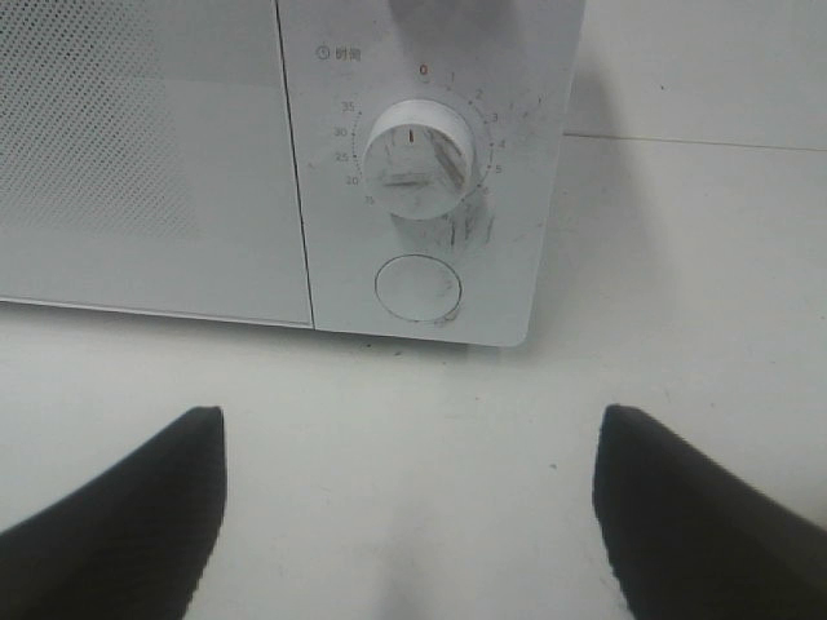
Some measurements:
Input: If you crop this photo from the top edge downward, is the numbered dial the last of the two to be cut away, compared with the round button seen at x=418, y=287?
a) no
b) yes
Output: a) no
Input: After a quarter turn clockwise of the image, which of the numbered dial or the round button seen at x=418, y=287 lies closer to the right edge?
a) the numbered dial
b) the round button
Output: a) the numbered dial
